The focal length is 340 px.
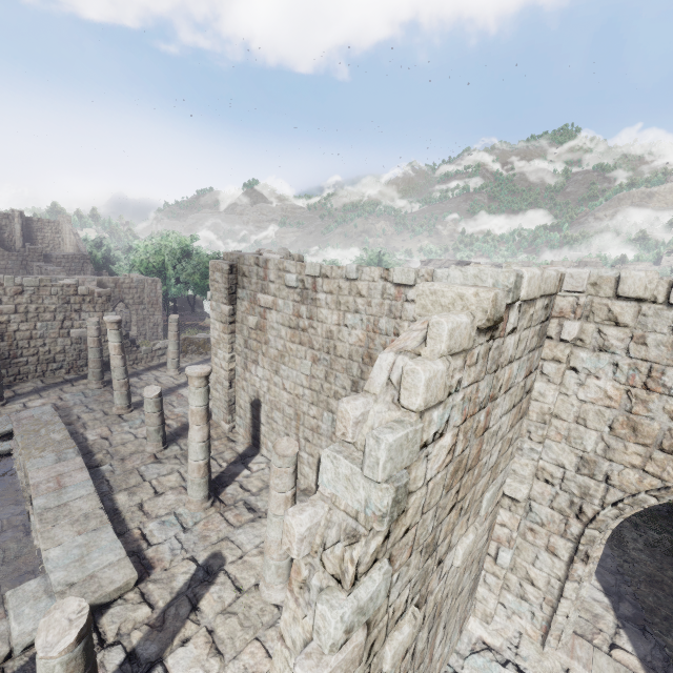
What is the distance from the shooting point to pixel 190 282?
36.6m

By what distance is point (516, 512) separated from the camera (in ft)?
19.9

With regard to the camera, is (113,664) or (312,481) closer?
(113,664)

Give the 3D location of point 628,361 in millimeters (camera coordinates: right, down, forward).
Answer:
(4394, 372, 5066)

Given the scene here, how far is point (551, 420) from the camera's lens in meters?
5.80

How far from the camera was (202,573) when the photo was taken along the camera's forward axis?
7340mm

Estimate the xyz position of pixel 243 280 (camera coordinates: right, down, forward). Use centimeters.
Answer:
(-323, -195, 1167)

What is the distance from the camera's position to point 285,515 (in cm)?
279

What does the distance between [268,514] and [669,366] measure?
7.04m

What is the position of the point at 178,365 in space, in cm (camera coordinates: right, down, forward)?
(-882, 161, 1875)

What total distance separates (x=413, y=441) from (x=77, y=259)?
52446mm

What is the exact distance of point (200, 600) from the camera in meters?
6.76

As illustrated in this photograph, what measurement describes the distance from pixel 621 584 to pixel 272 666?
9290mm

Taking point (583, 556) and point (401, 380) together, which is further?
point (583, 556)

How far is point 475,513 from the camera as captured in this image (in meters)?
4.96

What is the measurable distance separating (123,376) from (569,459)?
579 inches

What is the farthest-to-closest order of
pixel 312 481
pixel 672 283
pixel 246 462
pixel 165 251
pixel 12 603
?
1. pixel 165 251
2. pixel 246 462
3. pixel 312 481
4. pixel 12 603
5. pixel 672 283

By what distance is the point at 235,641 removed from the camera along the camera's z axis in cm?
611

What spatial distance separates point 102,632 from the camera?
19.9ft

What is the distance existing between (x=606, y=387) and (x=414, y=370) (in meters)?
4.42

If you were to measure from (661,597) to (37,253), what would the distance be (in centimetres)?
5471

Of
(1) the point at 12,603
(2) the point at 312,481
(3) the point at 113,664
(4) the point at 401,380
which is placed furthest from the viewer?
(2) the point at 312,481

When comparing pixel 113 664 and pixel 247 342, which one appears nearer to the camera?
pixel 113 664
